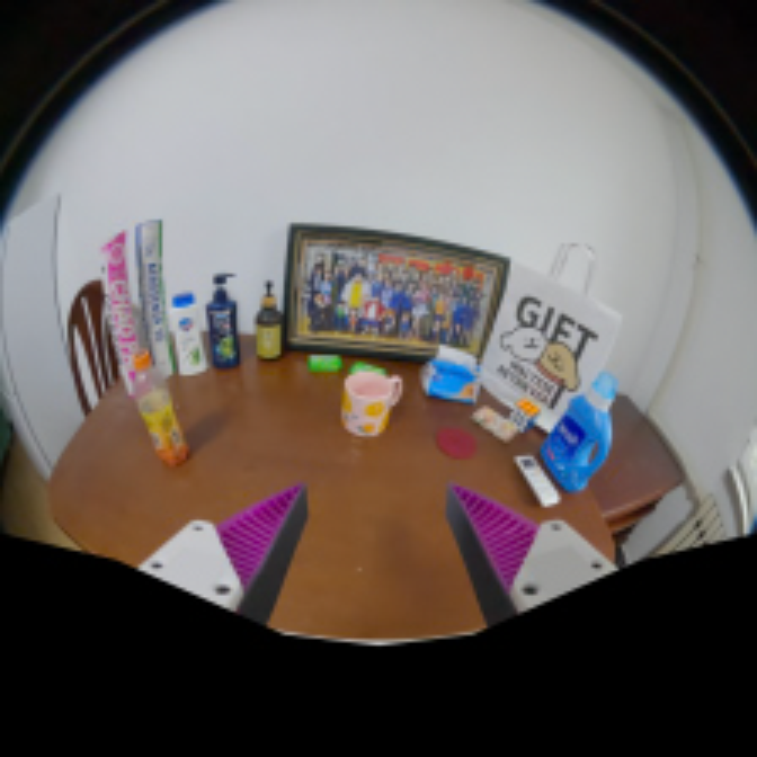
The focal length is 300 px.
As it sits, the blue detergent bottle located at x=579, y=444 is 22 centimetres tall.
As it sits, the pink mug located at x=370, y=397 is 10 centimetres tall.
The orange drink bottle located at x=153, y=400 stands 20 centimetres high.
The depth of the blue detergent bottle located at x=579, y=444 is 48 centimetres.
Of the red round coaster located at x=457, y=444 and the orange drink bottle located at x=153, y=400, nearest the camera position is the orange drink bottle.
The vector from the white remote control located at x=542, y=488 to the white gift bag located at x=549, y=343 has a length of 33 centimetres.
